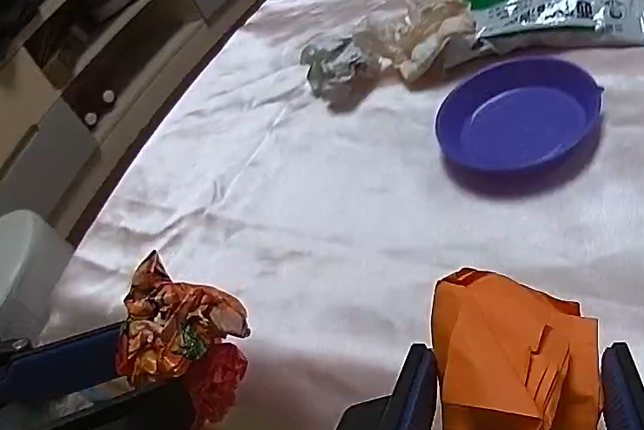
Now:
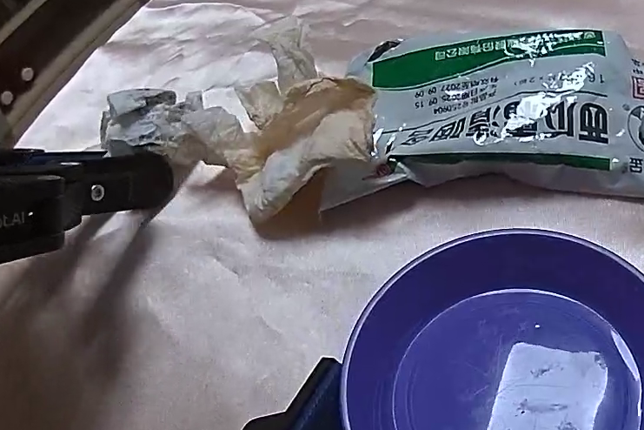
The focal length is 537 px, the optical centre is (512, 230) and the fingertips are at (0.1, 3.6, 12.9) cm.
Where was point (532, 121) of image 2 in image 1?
[552, 13]
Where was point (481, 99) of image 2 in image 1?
[525, 7]
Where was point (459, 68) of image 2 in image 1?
out of view
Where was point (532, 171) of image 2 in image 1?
[555, 37]
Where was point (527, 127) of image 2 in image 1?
[550, 15]
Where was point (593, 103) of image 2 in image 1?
[583, 0]
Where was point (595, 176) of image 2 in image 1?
[588, 35]
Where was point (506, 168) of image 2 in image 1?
[541, 37]
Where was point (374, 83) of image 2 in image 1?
[466, 5]
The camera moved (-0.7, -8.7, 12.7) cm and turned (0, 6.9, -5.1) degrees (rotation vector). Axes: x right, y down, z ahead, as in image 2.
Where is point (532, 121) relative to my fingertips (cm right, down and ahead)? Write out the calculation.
In image 1: (552, 13)
Lens distortion: too large to triangulate
Depth ≈ 14.9 cm
Right of the camera = (x − centre x) × depth ÷ focal length = (532 − 512) × 14.9 ÷ 537 = 0.6 cm
Down from the camera = (y − centre y) × depth ÷ focal length = (121 − 230) × 14.9 ÷ 537 = -3.0 cm
From the fingertips = (right, down, depth) − fingertips = (0.6, -3.0, 14.9) − (0.1, 3.6, 12.9) = (0.5, -6.6, 2.0) cm
Between the fingers? no
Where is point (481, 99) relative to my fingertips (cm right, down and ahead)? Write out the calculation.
In image 1: (525, 7)
Lens distortion: too large to triangulate
Depth ≈ 15.6 cm
Right of the camera = (x − centre x) × depth ÷ focal length = (481 − 512) × 15.6 ÷ 537 = -0.9 cm
Down from the camera = (y − centre y) × depth ÷ focal length = (99 − 230) × 15.6 ÷ 537 = -3.8 cm
From the fingertips = (right, down, depth) − fingertips = (-0.9, -3.8, 15.6) − (0.1, 3.6, 12.9) = (-1.0, -7.4, 2.7) cm
Between the fingers? no
